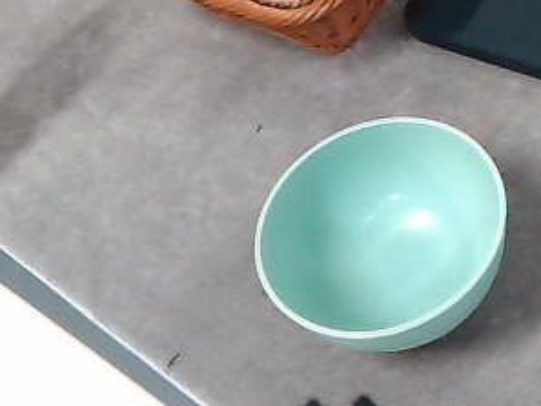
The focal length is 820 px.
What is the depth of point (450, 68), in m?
0.49
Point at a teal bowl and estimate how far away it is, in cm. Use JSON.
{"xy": [383, 226], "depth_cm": 42.3}
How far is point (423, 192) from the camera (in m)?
0.41
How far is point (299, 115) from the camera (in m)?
0.51
